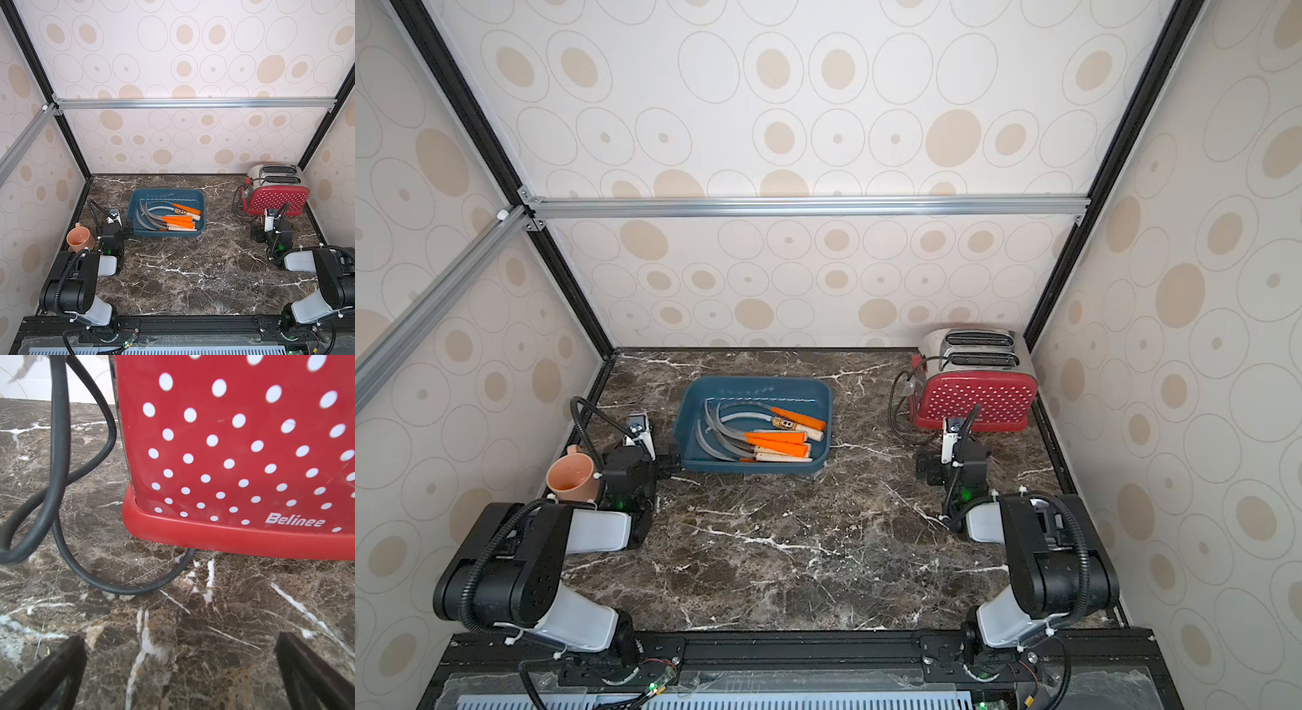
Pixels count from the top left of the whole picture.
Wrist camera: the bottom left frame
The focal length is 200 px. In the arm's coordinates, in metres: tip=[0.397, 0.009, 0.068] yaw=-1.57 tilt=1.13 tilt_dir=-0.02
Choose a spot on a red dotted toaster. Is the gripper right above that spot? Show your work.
Red dotted toaster: pixel (282, 447)
Spot straight below the gripper: (178, 662)
Gap right in the picture ≈ 0.050 m
Gap up in the picture ≈ 0.079 m
Picture right, in the arm's axes = (cos(yaw), sin(yaw)) = (cos(-1.57), sin(-1.57)) = (0.001, -1.000)
Picture up, in the arm's axes = (-sin(yaw), cos(yaw)) = (1.000, 0.001)
Move = gap right × picture right + gap up × picture up = 0.050 × (0.001, -1.000) + 0.079 × (1.000, 0.001) = (0.079, -0.050) m
Target = tip + move = (0.397, 0.009) + (0.079, -0.050) = (0.476, -0.041) m
Distance to move = √(0.079² + (-0.050)²) = 0.093 m
Lined up (within 0.02 m)? 0.093 ≥ 0.02, so no
